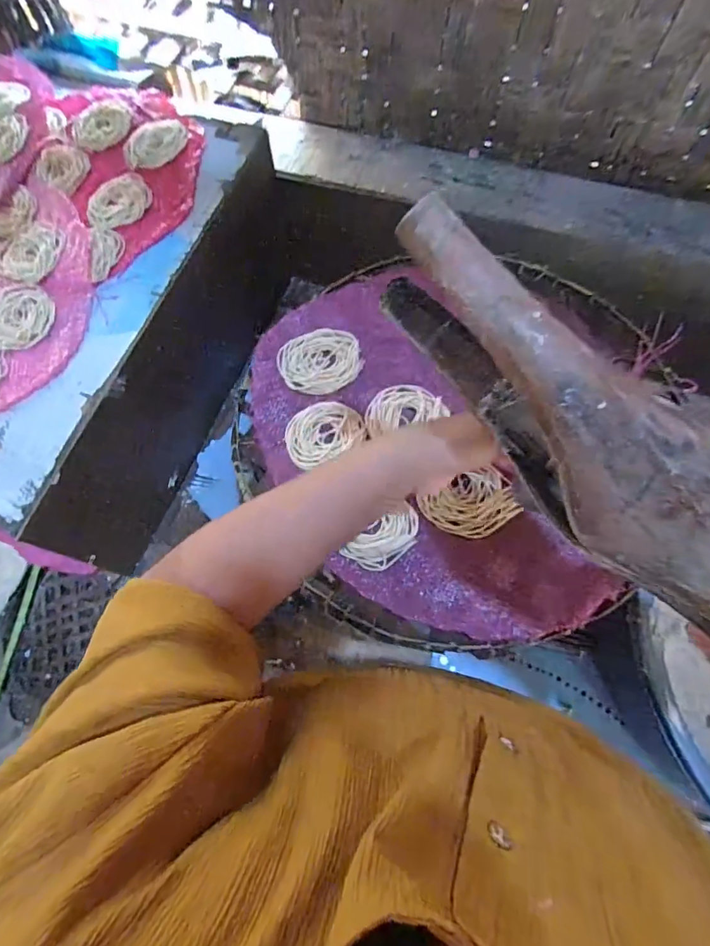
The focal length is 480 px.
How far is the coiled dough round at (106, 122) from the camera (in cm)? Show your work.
Edge pixels: (71, 126), (132, 126)
True size ≈ 7.3 cm
Apparent size = 132 - 71 = 61 px
Depth = focal length · true size / apparent size = 480 · 7.3 / 61 = 57.4 cm
